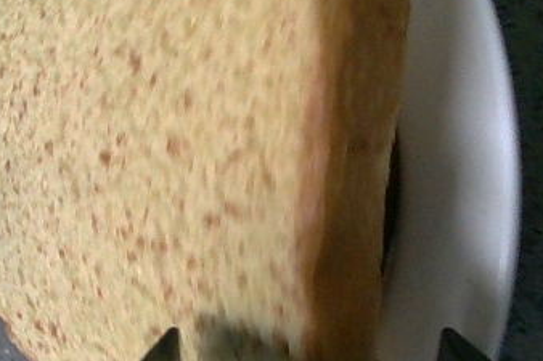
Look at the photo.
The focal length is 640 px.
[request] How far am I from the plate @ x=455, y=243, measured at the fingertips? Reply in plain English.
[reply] About 3.1 cm.
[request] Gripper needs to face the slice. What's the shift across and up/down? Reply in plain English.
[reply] Needs 2.0 cm left and 3.7 cm up to point at the slice.
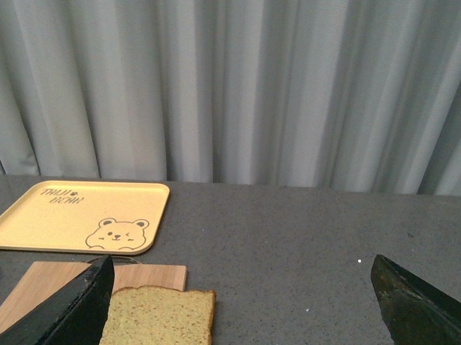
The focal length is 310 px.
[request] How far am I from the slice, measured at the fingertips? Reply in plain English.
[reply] About 30.6 cm.
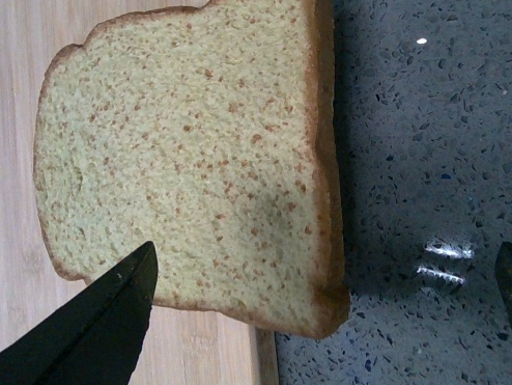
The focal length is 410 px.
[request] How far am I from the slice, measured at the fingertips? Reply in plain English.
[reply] About 6.6 cm.
